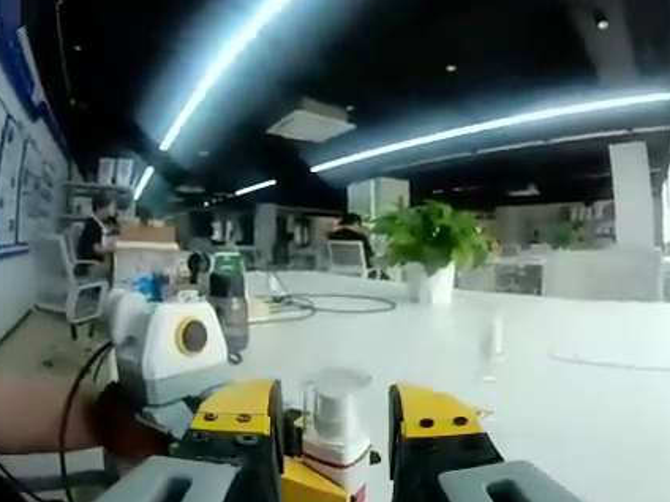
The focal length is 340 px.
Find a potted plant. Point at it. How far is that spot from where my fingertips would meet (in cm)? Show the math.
Where the fingertips would meet: at (375, 362), depth ≈ 12.8 cm
Potted plant: at (432, 237), depth ≈ 92.1 cm
Ahead = object depth − fingertip depth = 92.1 − 12.8 = 79.3 cm
Right of the fingertips ≈ 22.7 cm
Down from the fingertips ≈ -2.2 cm
Total distance = √(ahead² + right² + down²) = √(79.3² + 22.7² + (-2.2)²) = 82.5 cm
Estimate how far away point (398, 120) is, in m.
4.10
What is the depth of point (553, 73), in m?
2.68
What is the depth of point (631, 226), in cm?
375.9
